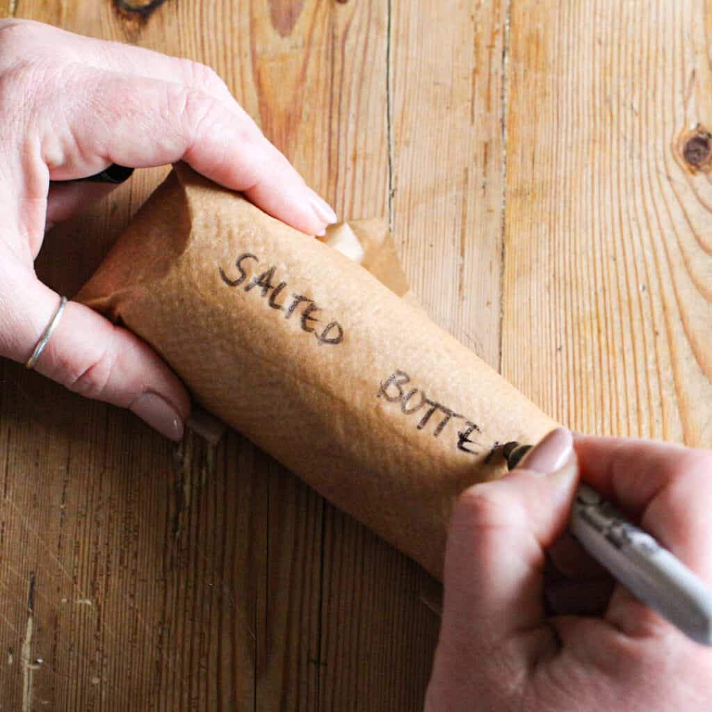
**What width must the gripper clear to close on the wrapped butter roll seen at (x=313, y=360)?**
about 0.051 metres

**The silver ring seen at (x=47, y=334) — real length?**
about 0.020 metres

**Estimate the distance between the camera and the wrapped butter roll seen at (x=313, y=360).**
about 0.274 metres

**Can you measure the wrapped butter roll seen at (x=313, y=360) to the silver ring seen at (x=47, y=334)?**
about 0.068 metres

